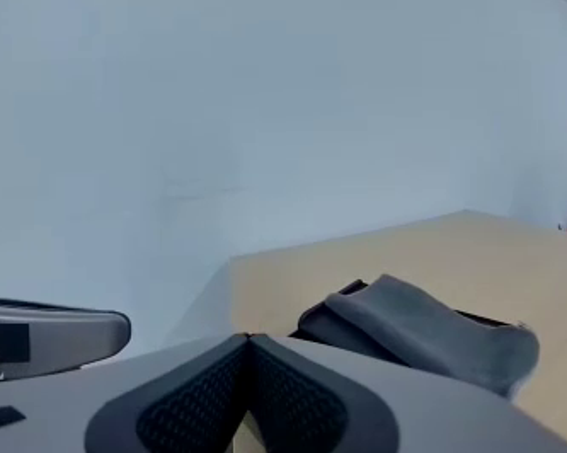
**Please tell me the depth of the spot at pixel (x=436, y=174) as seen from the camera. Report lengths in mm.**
907mm

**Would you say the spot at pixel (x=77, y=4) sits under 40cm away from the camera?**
nope

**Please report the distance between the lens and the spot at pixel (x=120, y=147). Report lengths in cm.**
67cm

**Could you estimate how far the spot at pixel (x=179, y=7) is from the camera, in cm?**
61cm

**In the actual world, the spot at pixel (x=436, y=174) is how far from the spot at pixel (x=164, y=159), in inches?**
38in

